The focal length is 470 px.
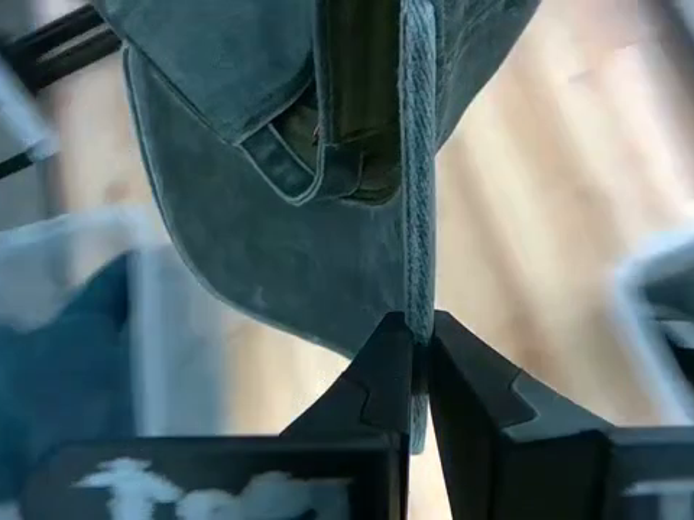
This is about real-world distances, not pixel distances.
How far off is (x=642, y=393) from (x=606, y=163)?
0.21 metres

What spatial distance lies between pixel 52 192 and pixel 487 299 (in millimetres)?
569

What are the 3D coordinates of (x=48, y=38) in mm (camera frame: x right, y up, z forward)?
(-404, 301, 663)

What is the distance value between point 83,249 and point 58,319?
119 millimetres

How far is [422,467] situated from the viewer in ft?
1.44

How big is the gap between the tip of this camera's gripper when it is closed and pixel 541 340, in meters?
0.36

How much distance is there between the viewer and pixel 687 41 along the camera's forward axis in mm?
430

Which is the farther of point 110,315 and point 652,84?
point 652,84

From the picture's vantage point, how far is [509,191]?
460 mm

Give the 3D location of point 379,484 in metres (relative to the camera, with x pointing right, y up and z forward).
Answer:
(0.002, -0.017, 0.035)

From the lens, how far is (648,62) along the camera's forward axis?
439mm

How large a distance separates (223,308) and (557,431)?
19.89 inches

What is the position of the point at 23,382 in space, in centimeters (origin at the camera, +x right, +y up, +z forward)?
(-21.7, -8.2, 33.2)

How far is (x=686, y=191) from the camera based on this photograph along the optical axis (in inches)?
16.09

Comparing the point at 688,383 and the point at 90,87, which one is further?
the point at 90,87

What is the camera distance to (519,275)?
1.452 ft

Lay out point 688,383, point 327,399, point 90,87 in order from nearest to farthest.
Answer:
point 327,399 → point 688,383 → point 90,87

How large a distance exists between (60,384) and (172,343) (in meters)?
0.10

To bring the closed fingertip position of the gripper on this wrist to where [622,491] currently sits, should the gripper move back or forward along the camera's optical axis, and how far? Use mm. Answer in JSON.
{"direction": "back", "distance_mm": 74}

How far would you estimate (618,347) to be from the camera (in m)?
0.41

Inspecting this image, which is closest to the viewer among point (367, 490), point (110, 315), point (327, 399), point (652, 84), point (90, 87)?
point (367, 490)

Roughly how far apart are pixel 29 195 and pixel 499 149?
23.78 inches

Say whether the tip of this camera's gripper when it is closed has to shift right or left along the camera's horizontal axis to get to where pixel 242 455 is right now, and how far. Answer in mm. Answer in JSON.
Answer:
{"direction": "left", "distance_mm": 26}

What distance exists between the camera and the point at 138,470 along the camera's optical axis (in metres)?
0.04

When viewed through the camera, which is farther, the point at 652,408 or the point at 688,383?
the point at 652,408

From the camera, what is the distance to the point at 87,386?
1.117 feet

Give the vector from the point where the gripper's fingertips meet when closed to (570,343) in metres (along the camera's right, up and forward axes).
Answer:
(0.186, -0.058, 0.309)
